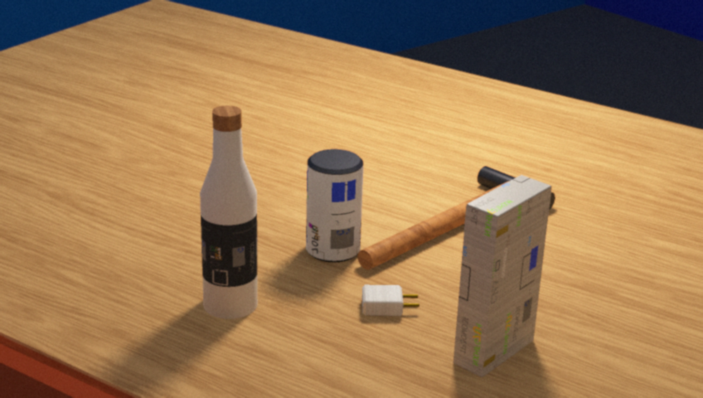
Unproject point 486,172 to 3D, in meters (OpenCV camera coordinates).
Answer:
(0.182, -0.035, 1.565)

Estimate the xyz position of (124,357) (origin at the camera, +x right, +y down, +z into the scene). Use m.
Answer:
(-0.232, 0.163, 1.189)

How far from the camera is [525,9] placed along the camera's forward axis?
5.042 meters

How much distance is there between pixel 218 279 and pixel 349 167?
0.206 m

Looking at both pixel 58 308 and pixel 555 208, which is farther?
pixel 555 208

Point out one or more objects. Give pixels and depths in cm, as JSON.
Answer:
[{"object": "bottle", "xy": [229, 223], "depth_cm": 121.0}, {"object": "charger", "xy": [385, 300], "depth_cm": 126.8}]

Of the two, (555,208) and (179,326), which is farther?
(555,208)

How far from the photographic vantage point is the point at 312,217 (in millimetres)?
1362

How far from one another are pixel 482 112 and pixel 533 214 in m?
0.692

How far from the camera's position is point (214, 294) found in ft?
4.110

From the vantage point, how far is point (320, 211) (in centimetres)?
134.9

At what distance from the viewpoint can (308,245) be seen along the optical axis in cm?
138.4

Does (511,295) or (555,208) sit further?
(555,208)

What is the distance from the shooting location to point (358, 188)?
1.348 m

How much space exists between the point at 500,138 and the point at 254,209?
61.0 cm

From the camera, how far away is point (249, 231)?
122.7cm

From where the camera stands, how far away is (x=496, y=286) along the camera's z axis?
1.136 metres

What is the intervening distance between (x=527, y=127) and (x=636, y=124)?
173 mm
